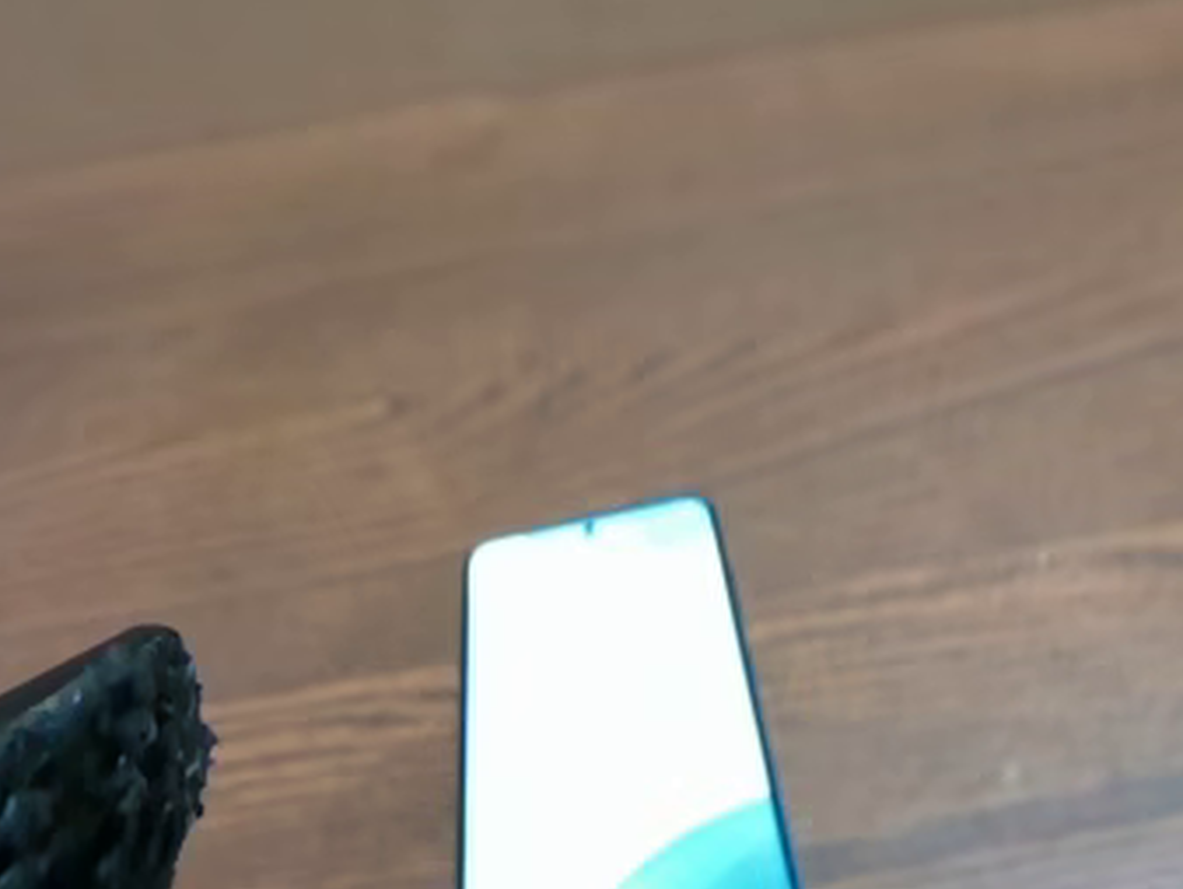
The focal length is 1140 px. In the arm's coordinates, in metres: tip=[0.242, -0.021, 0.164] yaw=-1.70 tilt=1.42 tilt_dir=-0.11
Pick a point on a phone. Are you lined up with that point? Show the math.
Phone: at (617, 705)
Spot straight below the gripper: below the picture
Gap right in the picture ≈ -0.048 m
Gap up in the picture ≈ 0.116 m
Picture right, in the arm's axes = (cos(yaw), sin(yaw)) = (cos(-1.70), sin(-1.70)) = (-0.129, -0.992)
Picture up, in the arm's axes = (-sin(yaw), cos(yaw)) = (0.992, -0.129)
Move = gap right × picture right + gap up × picture up = -0.048 × (-0.129, -0.992) + 0.116 × (0.992, -0.129) = (0.121, 0.033) m
Goal = tip + move = (0.242, -0.021) + (0.121, 0.033) = (0.363, 0.012) m
Distance to move = √(0.121² + 0.033²) = 0.125 m
Lined up (within 0.02 m)? 0.125 ≥ 0.02, so no
